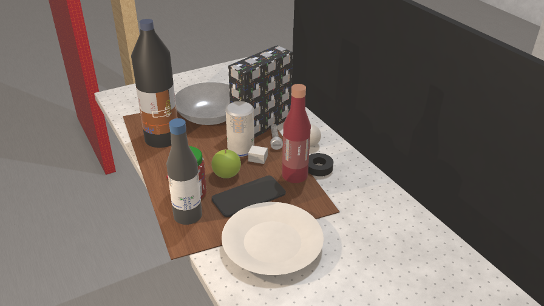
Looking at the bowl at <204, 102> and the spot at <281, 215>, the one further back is the bowl at <204, 102>.
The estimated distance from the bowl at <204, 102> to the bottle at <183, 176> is 492 mm.
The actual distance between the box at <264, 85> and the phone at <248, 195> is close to 293 mm.
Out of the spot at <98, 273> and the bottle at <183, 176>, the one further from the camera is the spot at <98, 273>.
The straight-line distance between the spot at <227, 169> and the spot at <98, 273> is 1129 mm.
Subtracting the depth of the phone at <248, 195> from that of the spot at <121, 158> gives 1497 mm.
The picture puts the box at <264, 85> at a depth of 1285 mm.
